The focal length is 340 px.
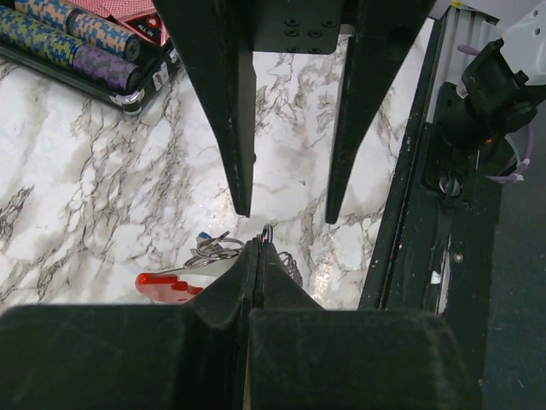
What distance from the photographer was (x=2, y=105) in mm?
384

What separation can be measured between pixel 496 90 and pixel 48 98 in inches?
20.37

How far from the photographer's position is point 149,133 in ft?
1.324

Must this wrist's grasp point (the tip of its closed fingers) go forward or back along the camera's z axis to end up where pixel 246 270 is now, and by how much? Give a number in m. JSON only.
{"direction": "back", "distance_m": 0.040}

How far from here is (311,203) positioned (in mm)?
406

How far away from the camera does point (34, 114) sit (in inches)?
15.21

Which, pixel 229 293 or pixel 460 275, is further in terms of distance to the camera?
pixel 460 275

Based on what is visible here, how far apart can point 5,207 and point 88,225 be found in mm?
85

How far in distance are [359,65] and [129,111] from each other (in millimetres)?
356

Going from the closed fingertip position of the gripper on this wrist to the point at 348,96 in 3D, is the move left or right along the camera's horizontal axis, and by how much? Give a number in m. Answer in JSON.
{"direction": "right", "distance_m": 0.030}

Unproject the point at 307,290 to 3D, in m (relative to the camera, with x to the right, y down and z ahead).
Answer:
(0.035, 0.089, 0.365)

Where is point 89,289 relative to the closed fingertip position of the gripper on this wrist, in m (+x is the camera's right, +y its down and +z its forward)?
(-0.177, 0.060, 0.177)

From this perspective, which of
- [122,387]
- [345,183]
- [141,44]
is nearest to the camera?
[122,387]

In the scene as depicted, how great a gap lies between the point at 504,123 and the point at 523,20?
0.334 feet

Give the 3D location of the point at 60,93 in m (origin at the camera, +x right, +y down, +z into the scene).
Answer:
(-0.262, -0.140, 0.402)

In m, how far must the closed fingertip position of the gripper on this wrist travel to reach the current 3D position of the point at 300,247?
0.237

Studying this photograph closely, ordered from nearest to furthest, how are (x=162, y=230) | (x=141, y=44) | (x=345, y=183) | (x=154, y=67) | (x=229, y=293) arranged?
(x=229, y=293)
(x=345, y=183)
(x=162, y=230)
(x=154, y=67)
(x=141, y=44)

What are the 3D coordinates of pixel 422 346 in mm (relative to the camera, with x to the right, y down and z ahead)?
(14, 13, 31)

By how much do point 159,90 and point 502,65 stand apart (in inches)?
15.76

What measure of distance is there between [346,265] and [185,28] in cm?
32.8

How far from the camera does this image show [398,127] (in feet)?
1.565

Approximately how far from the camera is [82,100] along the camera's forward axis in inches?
15.91

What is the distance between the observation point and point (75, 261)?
334 mm

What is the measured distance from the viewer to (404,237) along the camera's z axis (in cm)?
41.4

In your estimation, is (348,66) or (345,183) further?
(345,183)

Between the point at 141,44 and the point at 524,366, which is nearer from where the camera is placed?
the point at 524,366

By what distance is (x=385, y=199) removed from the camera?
426 mm
